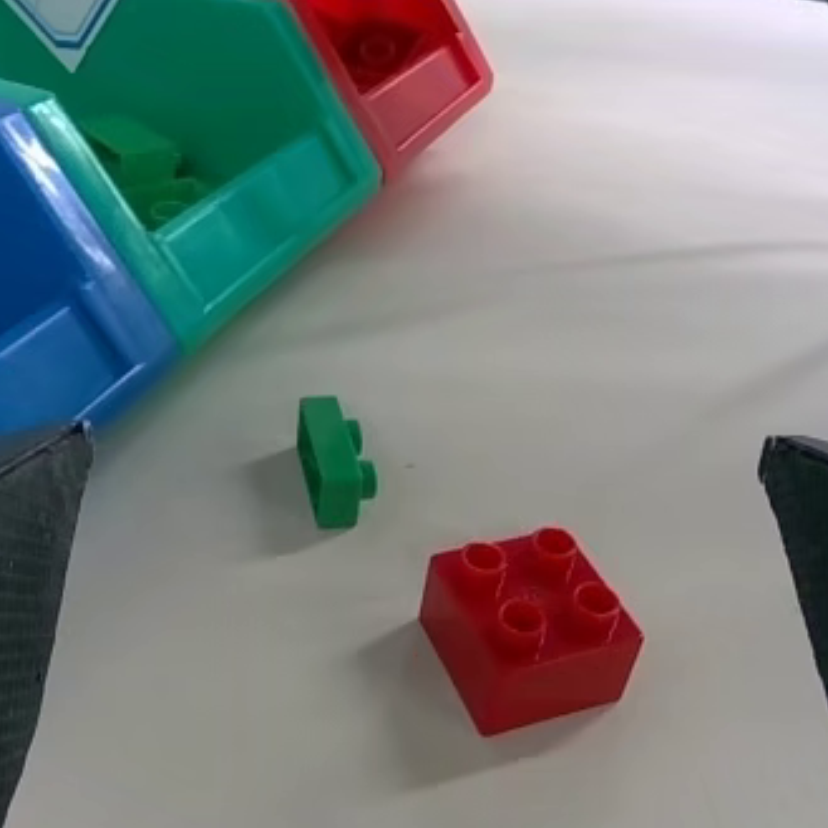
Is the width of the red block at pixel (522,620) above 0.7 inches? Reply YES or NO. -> YES.
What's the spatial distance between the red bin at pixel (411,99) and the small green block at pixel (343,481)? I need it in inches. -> 7
